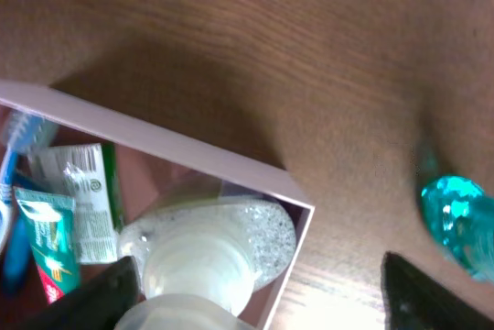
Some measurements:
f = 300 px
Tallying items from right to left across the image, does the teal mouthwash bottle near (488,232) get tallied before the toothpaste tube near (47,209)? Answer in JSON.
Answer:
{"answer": "yes"}
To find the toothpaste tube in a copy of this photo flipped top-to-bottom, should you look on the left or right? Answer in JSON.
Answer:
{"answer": "left"}
